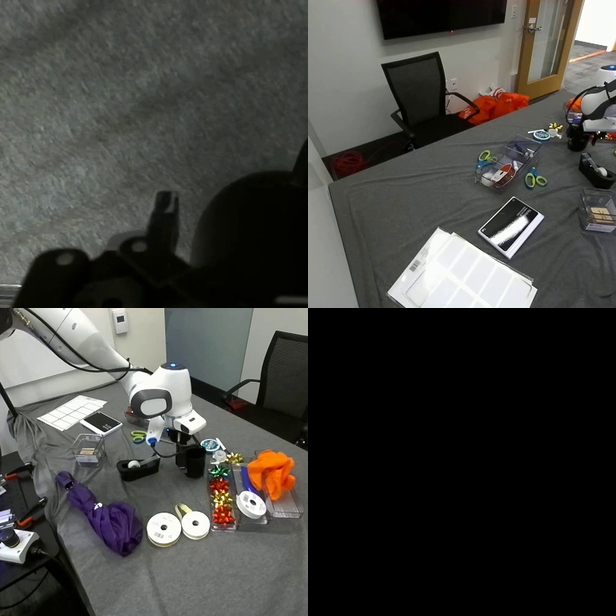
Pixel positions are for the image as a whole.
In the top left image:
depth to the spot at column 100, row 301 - 11.4 centimetres
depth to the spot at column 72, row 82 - 20.4 centimetres
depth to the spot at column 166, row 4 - 18.1 centimetres
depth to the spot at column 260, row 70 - 18.4 centimetres
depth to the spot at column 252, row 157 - 20.3 centimetres
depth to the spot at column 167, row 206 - 14.0 centimetres
